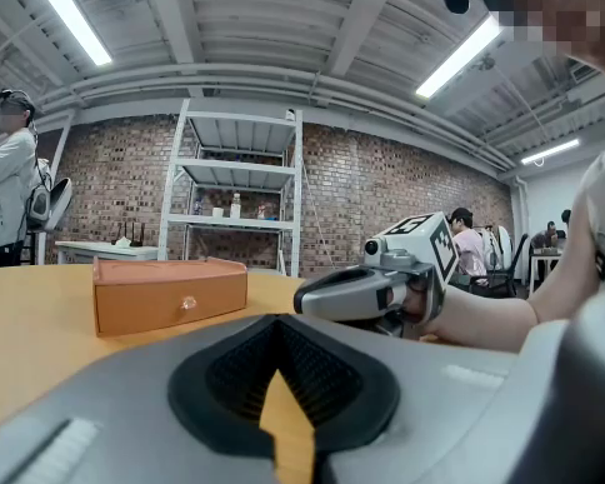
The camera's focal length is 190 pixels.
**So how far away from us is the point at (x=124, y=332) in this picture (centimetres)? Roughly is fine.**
18 centimetres

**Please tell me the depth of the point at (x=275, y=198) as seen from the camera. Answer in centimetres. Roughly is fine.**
204 centimetres

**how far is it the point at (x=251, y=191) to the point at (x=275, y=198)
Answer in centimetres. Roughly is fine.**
27 centimetres

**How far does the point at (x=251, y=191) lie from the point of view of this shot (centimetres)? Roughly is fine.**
197 centimetres

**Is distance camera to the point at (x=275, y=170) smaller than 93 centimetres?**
No

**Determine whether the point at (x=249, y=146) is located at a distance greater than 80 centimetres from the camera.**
Yes

